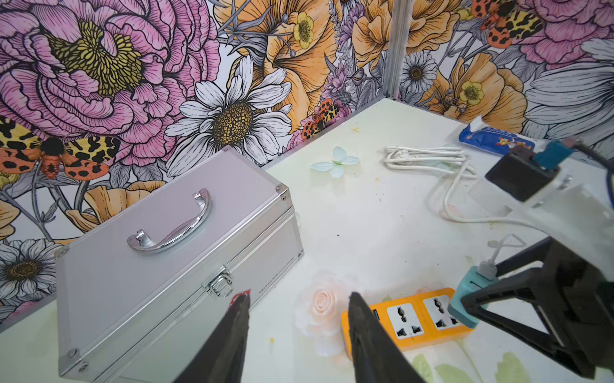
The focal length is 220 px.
(1) How far laterally do the gripper fingers have to travel to be aligned with the power strip (cm)? Use signs: + is left.
Solution: -14.7
(2) What move in the gripper's own frame would carry the fingertips to the silver case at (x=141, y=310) (cm)? Positive means left and down and forward.
Solution: (+14.5, +9.7, +6.5)
(3) Question for the scene: gripper goes 7 centimetres ahead in its facing direction — is the power strip still beyond it?
Solution: Yes.
(4) Would the jaws have to travel up or down in the wrist-cam image to be aimed directly at the power strip?
Solution: down
